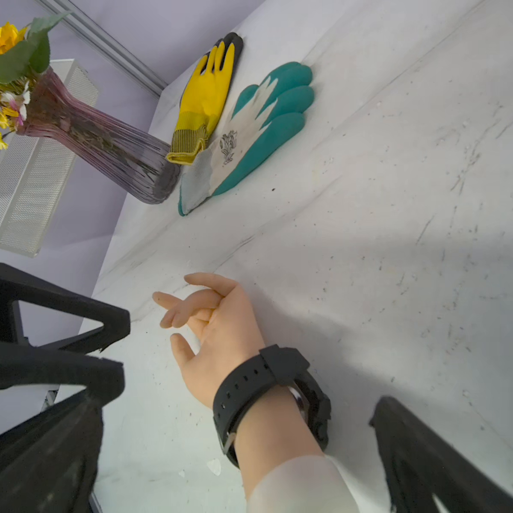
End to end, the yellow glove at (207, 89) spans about 21 centimeters.
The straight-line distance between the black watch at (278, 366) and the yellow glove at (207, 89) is 43 centimeters.
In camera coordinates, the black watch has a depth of 17 centimeters.
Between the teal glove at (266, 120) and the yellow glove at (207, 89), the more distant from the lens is the yellow glove.
